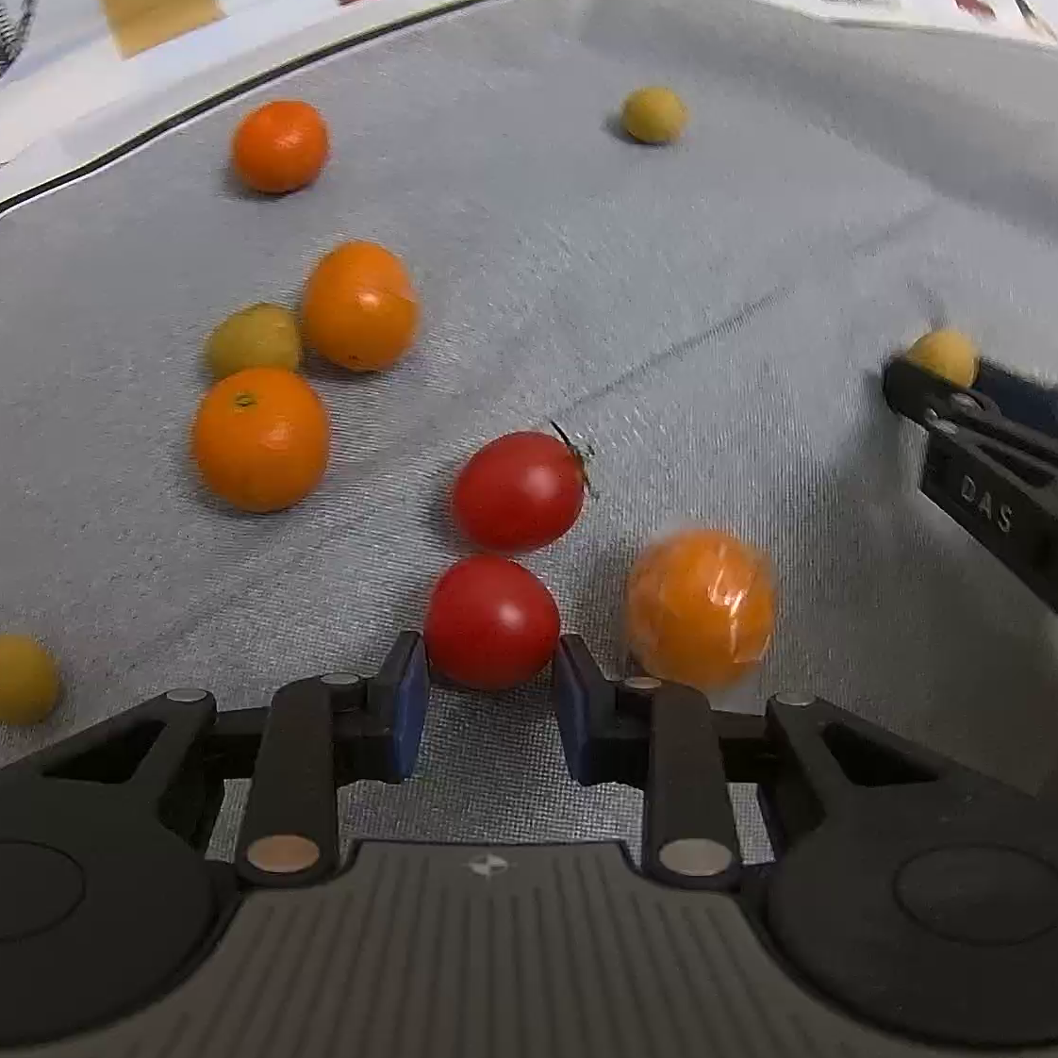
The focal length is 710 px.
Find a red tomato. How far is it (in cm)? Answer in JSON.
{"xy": [490, 618], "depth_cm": 14.2}
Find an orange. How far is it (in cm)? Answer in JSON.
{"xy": [259, 439], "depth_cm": 17.1}
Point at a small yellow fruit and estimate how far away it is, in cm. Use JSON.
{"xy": [8, 677], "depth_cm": 14.6}
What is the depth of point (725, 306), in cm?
23.0
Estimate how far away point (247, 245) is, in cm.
23.2
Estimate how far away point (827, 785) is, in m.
0.07
